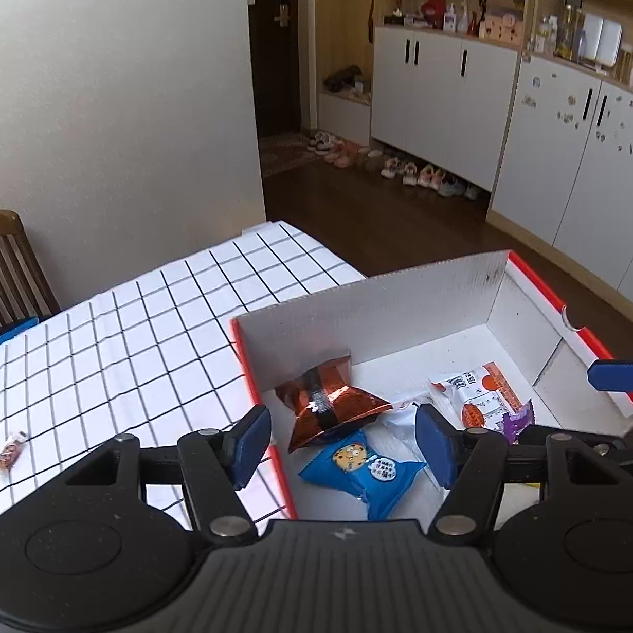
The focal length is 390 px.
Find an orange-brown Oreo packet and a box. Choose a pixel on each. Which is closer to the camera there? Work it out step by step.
Orange-brown Oreo packet: at (331, 408), depth ≈ 28.6 cm
Box: at (412, 324), depth ≈ 37.1 cm
Compare the depths: 28.6 < 37.1
Closer to the camera: orange-brown Oreo packet
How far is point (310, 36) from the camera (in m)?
2.198
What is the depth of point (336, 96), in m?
2.404
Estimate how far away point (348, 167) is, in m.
2.390
